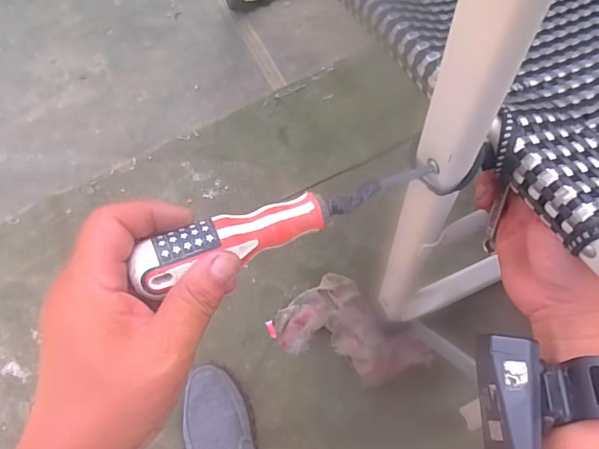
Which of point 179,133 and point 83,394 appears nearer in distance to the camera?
point 83,394

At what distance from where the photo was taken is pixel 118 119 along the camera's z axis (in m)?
0.812

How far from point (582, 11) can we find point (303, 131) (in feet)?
1.552

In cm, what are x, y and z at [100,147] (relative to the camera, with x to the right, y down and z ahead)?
(-34.9, -13.6, 79.3)

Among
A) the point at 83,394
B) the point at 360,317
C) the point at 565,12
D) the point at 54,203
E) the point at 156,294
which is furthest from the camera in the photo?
the point at 54,203

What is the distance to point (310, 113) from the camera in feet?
2.661

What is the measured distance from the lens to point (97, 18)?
2.863ft

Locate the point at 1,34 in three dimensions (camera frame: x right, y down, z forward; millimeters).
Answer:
(-567, -362, 860)

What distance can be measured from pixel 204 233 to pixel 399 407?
1.795ft

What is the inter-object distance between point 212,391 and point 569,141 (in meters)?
0.549

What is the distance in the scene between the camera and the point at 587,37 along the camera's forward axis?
0.376m

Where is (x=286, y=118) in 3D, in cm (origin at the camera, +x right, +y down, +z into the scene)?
(-2.4, -19.0, 81.0)

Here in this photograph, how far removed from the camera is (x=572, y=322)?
28.6 cm

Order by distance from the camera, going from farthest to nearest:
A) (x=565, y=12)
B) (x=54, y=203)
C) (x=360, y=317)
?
(x=54, y=203) → (x=360, y=317) → (x=565, y=12)

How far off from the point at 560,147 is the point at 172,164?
0.641 m

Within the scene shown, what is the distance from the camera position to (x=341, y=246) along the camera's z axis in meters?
0.776

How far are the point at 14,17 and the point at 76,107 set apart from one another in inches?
10.01

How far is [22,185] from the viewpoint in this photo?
775 millimetres

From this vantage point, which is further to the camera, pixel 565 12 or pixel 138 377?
pixel 565 12

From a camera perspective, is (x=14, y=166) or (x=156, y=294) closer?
(x=156, y=294)

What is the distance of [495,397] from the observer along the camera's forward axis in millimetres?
274

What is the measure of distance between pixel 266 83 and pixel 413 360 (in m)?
0.537

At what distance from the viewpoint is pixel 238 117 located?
80.7 cm
